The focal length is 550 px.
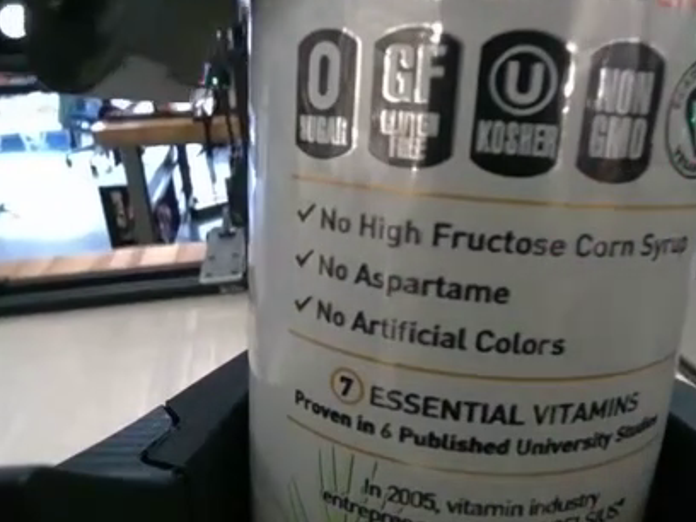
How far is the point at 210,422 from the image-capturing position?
0.071m

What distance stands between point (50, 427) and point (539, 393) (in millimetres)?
514

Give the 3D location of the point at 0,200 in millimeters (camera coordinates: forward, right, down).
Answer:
(3983, -2441, -426)

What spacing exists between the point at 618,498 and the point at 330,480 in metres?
0.033

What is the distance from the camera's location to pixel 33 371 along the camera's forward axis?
554 millimetres

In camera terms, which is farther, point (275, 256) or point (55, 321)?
point (55, 321)

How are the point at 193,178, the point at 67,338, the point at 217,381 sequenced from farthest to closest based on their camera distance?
the point at 193,178 > the point at 67,338 > the point at 217,381

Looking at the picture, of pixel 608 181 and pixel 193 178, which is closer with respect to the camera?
pixel 608 181

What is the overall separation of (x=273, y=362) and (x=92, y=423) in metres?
0.476

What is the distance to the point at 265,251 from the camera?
66mm

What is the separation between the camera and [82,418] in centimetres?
48.1

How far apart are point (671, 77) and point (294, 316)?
0.147ft

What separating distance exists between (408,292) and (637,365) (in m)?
0.027

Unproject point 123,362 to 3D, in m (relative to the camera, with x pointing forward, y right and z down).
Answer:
(0.561, -0.223, 0.102)

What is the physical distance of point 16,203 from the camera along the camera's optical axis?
13.008ft

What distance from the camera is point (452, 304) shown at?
54 millimetres

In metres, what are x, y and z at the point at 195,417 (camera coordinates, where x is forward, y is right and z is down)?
(0.072, -0.020, 0.020)

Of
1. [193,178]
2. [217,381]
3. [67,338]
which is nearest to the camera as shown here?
[217,381]

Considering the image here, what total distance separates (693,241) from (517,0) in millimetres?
33

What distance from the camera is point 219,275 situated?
69.2cm

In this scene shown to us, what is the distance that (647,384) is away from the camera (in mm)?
59

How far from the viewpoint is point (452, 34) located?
0.159ft

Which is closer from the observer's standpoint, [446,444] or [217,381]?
[446,444]
